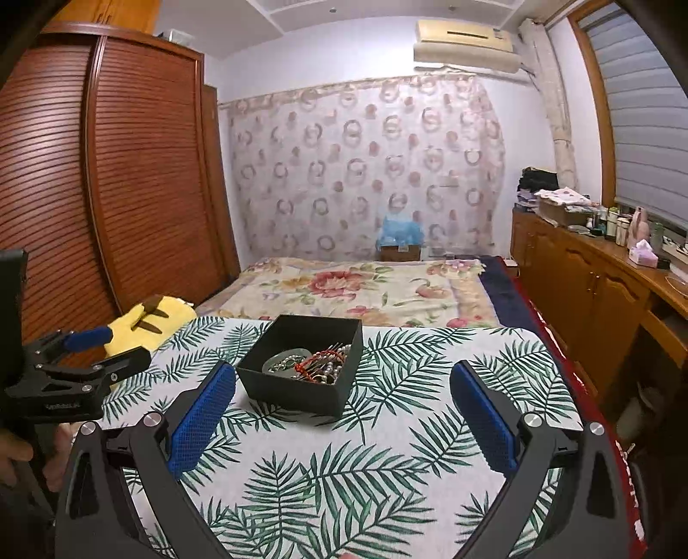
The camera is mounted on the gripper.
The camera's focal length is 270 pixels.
In three-dimensional space, how far apart are the spot at 441,137 and the spot at 414,74? -> ~0.600 m
Range to the spot at 176,318? -> ~0.715 m
distance camera the spot at 290,434 -> ~0.263 m
What is the distance between the camera and the spot at 400,317? -> ~0.978 m
Find the depth of the spot at 441,137. -> ~1.715 m
What's the spatial distance between the spot at 325,202 and the spot at 176,318? -> ~1.668 m
does the spot at 164,117 sit closer to the lens than the spot at 325,202 does -> yes
